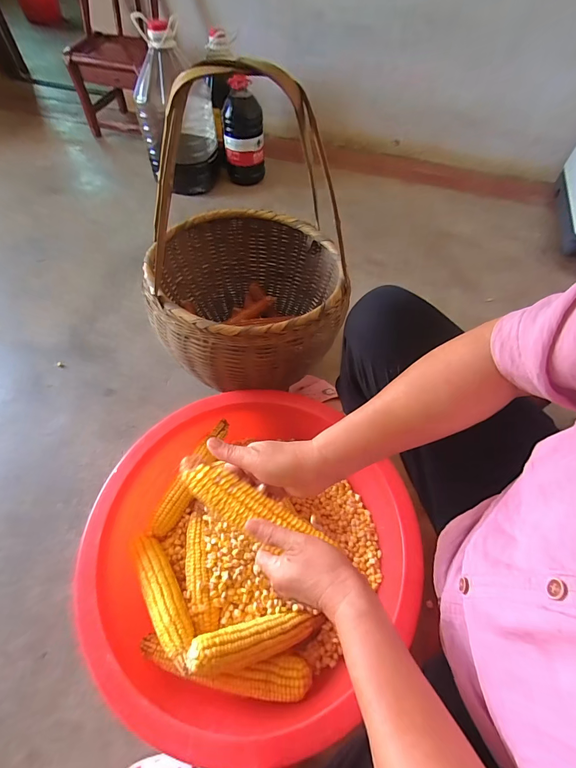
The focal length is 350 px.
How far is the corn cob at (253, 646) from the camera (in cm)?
49.6
